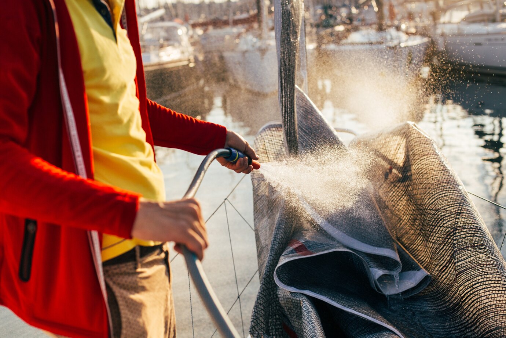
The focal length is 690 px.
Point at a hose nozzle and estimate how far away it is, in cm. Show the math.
Pixel: (239, 155)
Edges: (226, 148), (259, 165)
Size in the image = sqrt((259 - 226)**2 + (165 - 148)**2) = 37 px
Physical size ~ 11.0 cm
Depth = focal length * physical size / size in the image = 690 * 11.0 / 37 = 205.1 cm
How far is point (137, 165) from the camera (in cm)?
165.3
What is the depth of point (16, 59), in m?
1.458
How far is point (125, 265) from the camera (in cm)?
165.4
